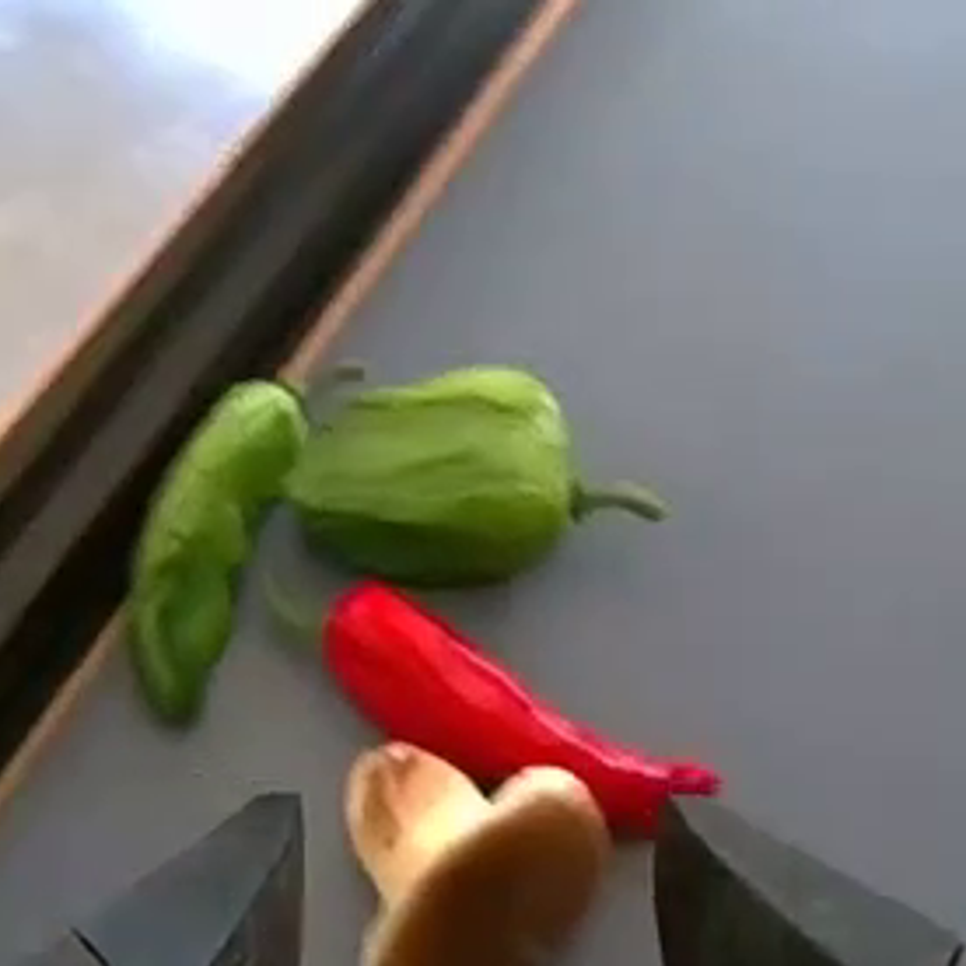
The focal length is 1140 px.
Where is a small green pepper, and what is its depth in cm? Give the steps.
Pixel: (232, 460)
Edges: (143, 690), (261, 383)
Size in the image = √((261 - 143)² + (690 - 383)²) = 329 px
Real size ≈ 4.7 cm
Depth = focal length · real size / size in the image = 1140 · 4.7 / 329 = 16.3 cm
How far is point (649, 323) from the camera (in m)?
0.184
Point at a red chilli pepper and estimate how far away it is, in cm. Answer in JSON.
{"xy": [428, 687], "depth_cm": 14.7}
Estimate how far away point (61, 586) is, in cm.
15.3
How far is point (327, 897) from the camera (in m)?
0.144
